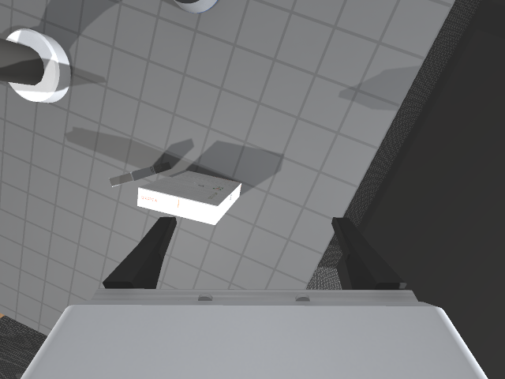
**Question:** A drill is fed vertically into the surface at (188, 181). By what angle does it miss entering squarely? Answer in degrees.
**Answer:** 90

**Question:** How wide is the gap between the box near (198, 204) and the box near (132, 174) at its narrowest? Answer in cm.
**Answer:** 2

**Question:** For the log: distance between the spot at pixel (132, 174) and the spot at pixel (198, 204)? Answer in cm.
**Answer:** 9

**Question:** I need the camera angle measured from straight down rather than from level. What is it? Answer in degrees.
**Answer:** 17

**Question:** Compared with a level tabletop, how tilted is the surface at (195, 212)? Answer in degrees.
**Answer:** 0

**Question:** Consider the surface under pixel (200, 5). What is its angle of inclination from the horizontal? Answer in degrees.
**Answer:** 90

